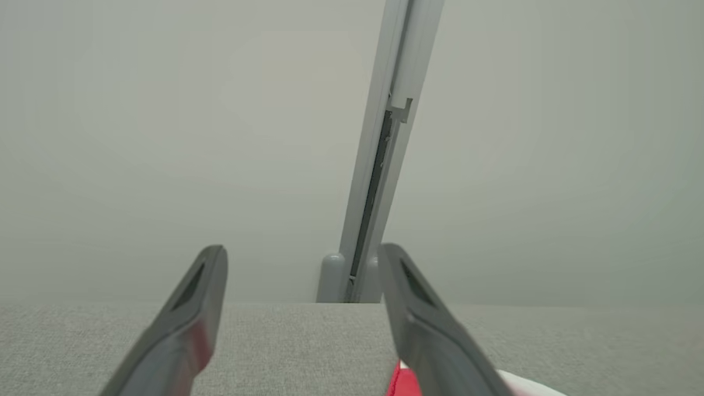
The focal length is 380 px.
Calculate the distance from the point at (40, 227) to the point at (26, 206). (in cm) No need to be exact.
~4 cm
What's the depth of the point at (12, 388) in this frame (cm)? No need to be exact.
~19 cm
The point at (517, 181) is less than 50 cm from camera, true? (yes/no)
no
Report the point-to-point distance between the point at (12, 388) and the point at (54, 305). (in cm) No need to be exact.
~9 cm
